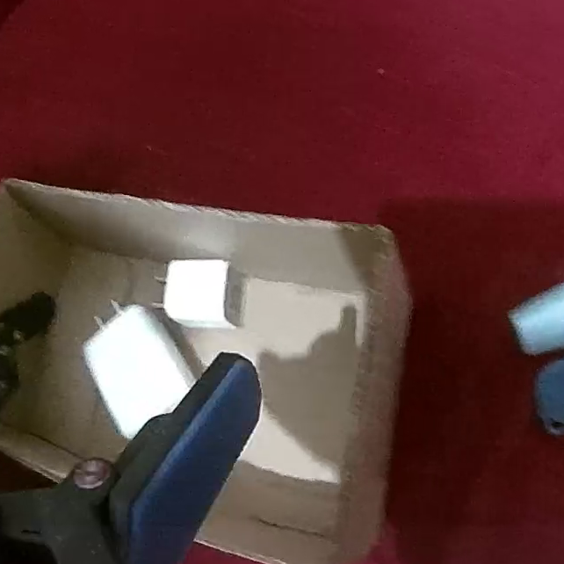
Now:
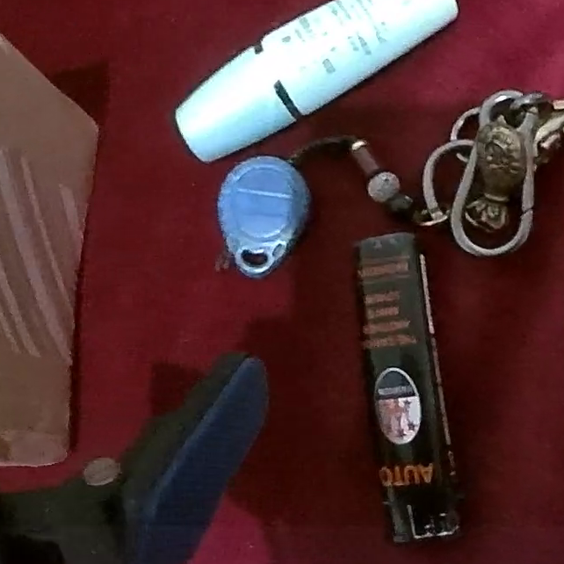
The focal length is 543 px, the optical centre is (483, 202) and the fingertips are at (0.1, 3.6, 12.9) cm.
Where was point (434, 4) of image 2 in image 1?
out of view
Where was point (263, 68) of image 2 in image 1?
out of view
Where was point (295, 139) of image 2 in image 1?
out of view
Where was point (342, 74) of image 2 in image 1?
out of view
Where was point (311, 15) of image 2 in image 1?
out of view
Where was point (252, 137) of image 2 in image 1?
out of view
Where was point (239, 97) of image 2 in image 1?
[562, 316]
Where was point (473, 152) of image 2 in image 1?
out of view
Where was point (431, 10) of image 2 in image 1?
out of view
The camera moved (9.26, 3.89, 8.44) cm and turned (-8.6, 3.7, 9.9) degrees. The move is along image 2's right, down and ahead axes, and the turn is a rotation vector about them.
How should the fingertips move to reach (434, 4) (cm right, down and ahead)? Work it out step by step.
In image 1: out of view, so can't triangulate
Depth: about 14.7 cm
Right of the camera: about -1.4 cm
Down from the camera: about -5.6 cm
From the fingertips = (right, down, depth) - fingertips = (-1.4, -5.6, 14.7) - (0.1, 3.6, 12.9) = (-1.5, -9.2, 1.8) cm
Between the fingers? no
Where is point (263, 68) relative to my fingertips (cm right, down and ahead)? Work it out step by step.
In image 1: out of view, so can't triangulate
Depth: about 13.7 cm
Right of the camera: about -6.0 cm
Down from the camera: about -3.7 cm
From the fingertips = (right, down, depth) - fingertips = (-6.0, -3.7, 13.7) - (0.1, 3.6, 12.9) = (-6.1, -7.3, 0.8) cm
Between the fingers? no
